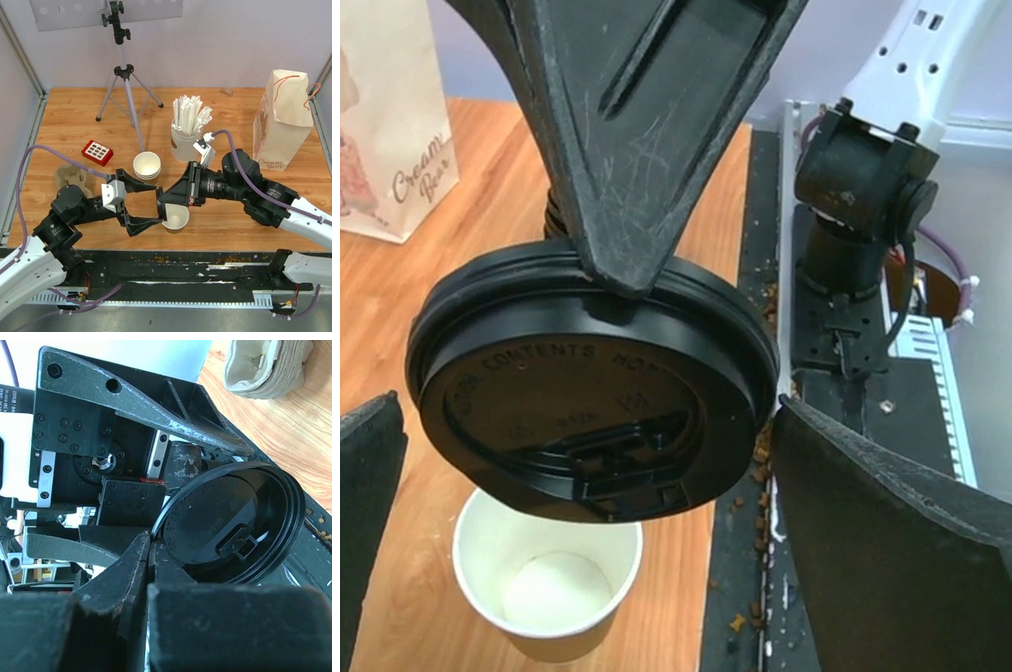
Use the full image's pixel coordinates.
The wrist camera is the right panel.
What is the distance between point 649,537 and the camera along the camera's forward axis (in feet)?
1.286

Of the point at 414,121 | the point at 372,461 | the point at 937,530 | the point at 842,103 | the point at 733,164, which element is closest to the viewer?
the point at 937,530

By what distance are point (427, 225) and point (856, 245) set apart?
376 mm

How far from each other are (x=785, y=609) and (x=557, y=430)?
0.278 m

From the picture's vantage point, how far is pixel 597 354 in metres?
0.121

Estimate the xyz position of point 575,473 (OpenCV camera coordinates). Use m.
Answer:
(-0.026, 0.035, 0.160)

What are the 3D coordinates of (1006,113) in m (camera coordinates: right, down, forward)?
(0.360, -0.246, 0.749)

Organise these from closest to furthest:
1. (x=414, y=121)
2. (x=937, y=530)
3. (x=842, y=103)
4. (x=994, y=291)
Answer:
(x=937, y=530) < (x=842, y=103) < (x=414, y=121) < (x=994, y=291)

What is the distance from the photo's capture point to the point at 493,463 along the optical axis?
6.05 inches

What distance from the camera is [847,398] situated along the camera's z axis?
0.478 m

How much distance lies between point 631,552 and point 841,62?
62.5cm

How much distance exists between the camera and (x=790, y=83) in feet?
2.478

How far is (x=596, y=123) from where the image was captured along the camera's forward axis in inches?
4.70

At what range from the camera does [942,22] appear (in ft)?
1.363

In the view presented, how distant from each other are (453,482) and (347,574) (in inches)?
12.36

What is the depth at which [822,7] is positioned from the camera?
2.267 feet

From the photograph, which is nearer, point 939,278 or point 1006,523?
point 1006,523

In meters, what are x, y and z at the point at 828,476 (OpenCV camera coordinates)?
(0.027, 0.025, 0.119)

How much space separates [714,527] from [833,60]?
54.9 cm

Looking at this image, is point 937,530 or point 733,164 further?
point 733,164

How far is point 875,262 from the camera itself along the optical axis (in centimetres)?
51.4

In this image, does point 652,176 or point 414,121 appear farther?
point 414,121

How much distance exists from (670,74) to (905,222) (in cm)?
36.3
